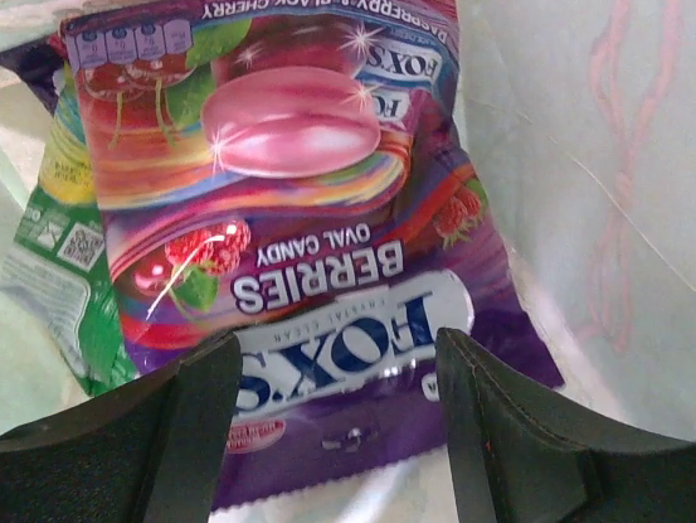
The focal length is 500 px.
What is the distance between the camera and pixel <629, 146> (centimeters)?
24.0 centimeters

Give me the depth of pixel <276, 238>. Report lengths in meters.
0.146 meters

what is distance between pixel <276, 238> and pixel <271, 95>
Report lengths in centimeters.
4.4 centimeters

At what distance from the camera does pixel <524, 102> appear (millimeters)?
257 millimeters

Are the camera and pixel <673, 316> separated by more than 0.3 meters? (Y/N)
N

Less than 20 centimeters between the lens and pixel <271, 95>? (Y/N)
Y

